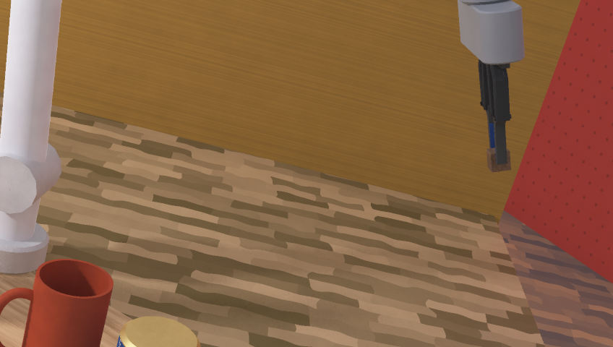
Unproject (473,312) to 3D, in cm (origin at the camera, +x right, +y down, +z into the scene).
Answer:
(22.2, 18.6, 143.2)

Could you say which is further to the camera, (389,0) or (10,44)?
(389,0)

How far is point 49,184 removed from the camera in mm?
1208

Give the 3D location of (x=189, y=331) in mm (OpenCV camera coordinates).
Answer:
(-108, 145, 988)

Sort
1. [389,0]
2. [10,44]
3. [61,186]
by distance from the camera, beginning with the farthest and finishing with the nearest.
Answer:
[389,0], [61,186], [10,44]

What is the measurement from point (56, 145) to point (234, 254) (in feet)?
1.156

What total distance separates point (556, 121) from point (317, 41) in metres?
2.328

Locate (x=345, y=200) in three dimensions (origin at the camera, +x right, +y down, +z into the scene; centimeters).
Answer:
(6.1, 4.2, 167.5)

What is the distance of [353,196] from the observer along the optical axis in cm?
169.9

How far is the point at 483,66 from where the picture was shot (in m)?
1.088

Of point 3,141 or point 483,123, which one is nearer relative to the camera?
point 3,141

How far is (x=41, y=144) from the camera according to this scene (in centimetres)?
117.8

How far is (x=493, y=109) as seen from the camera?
3.520 ft

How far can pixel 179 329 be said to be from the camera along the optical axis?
0.987 metres

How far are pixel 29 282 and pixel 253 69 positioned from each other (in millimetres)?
609

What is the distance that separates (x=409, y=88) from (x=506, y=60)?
0.697 meters

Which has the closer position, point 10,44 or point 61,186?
point 10,44

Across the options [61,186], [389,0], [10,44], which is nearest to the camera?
[10,44]

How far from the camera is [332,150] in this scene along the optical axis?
5.719 ft

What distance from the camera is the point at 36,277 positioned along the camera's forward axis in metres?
0.999

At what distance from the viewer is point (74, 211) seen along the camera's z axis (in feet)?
4.578

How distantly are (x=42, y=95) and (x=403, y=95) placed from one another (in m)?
0.708

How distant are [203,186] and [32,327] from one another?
597 millimetres
